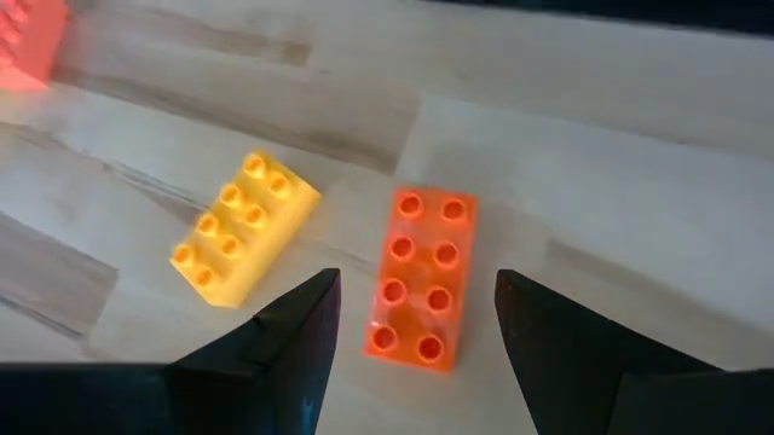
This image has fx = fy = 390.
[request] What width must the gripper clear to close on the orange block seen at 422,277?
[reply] 0.031 metres or so.
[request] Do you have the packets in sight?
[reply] No.
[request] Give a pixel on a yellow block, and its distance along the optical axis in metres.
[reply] 243,227, 0.165 metres
